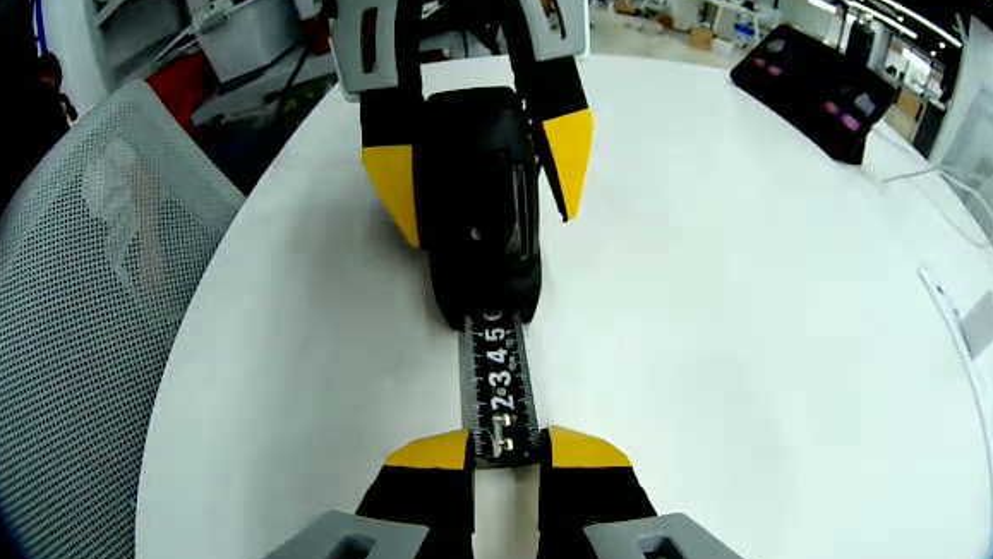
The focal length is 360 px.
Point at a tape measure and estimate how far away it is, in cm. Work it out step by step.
Pixel: (498, 398)
Edges: (463, 395), (531, 384)
Size in pixels = sqrt((531 - 463)**2 + (395 - 384)**2) = 69 px
True size ~ 2.6 cm
Distance = focal length * true size / size in pixels = 360 * 2.6 / 69 = 13.6 cm
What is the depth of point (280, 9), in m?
0.86
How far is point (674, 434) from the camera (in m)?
0.12
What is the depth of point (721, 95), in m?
0.35
